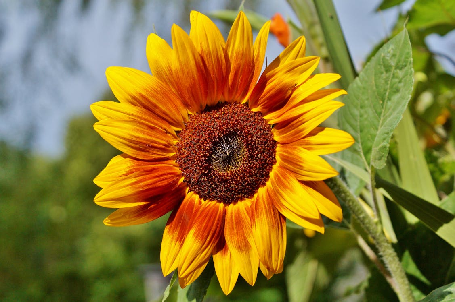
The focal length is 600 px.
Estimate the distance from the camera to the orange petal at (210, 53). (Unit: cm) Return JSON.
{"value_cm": 32.2}

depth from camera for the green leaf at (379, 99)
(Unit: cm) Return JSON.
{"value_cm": 32.2}

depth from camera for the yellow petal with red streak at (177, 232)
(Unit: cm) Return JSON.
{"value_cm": 32.1}

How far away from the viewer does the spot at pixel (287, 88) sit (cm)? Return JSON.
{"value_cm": 31.7}

